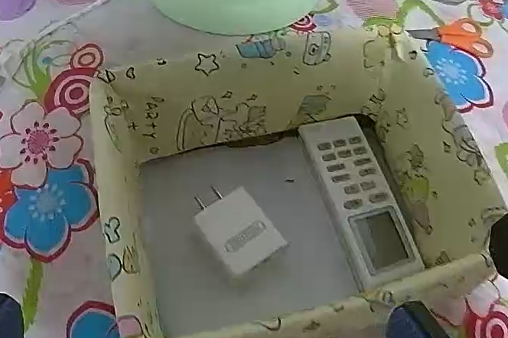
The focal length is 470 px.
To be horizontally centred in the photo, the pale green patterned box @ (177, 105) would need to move right.
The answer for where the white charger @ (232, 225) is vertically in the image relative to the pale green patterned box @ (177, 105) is down.
